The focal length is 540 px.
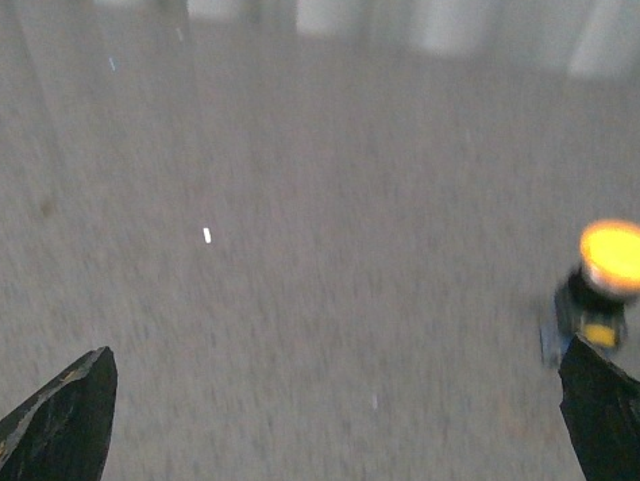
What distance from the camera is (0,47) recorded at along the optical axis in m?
0.597

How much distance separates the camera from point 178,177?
411 millimetres

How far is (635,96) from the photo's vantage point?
561mm

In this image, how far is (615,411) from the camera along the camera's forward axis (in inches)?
3.45

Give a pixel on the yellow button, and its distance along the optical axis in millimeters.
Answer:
[615,284], 252 millimeters

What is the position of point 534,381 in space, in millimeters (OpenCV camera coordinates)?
(110, 73, 284)

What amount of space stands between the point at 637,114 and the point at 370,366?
16.24 inches

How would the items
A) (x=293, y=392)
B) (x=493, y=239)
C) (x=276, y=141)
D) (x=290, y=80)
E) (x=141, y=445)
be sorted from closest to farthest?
(x=141, y=445) → (x=293, y=392) → (x=493, y=239) → (x=276, y=141) → (x=290, y=80)

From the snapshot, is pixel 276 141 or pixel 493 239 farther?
pixel 276 141

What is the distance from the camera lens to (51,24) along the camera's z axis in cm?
66.1

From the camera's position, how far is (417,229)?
0.377m

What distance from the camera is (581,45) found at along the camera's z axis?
1.967 feet

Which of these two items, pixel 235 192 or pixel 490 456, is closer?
pixel 490 456

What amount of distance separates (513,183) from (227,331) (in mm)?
257

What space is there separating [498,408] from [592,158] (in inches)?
11.01

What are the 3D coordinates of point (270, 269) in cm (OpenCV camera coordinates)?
(-3.1, 1.8, 33.7)

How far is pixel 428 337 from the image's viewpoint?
303 millimetres
